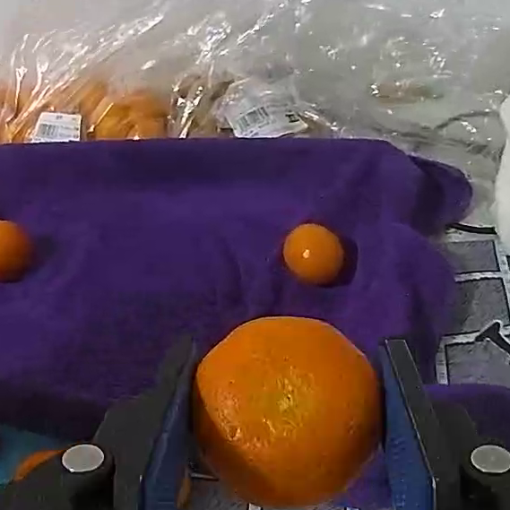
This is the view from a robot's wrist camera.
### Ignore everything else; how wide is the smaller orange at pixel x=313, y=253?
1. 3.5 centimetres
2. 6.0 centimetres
1.

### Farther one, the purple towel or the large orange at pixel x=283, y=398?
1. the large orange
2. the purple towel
2.

